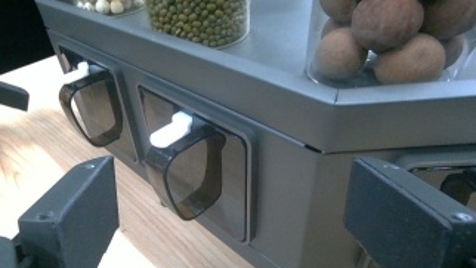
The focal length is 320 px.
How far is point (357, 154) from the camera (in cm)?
11.2
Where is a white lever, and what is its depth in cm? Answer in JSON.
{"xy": [176, 129], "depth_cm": 15.1}
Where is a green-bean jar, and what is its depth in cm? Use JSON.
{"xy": [195, 5], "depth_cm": 17.0}
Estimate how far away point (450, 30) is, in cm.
11.5
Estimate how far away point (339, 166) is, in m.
0.12
